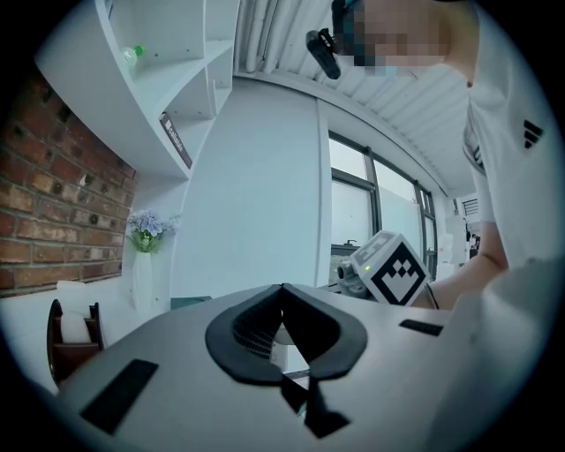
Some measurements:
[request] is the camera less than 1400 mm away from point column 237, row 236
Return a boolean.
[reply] true
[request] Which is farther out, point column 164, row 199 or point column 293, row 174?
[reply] point column 293, row 174
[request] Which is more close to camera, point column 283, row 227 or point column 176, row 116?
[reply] point column 176, row 116
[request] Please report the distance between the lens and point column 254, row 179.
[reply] around 847 mm
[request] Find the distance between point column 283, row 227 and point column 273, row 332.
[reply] around 759 mm
